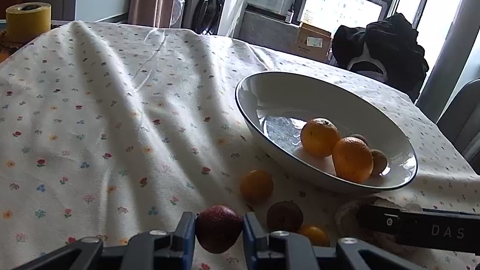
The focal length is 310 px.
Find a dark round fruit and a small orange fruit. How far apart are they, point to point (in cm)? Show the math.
Dark round fruit: pixel (285, 216), depth ≈ 20.8 cm
Small orange fruit: pixel (256, 185), depth ≈ 22.9 cm
Difference across the image ≈ 2.6 cm
Depth difference = 22.9 - 20.8 = 2.1 cm
Total distance = √(difference across the image² + depth difference²) = √(2.6² + 2.1²) = 3.3 cm
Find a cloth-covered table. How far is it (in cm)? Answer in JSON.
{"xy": [65, 134], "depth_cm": 24.8}
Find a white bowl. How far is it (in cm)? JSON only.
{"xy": [312, 105], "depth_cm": 36.9}
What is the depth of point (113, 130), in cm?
26.7
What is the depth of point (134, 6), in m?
1.125
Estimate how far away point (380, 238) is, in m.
0.216
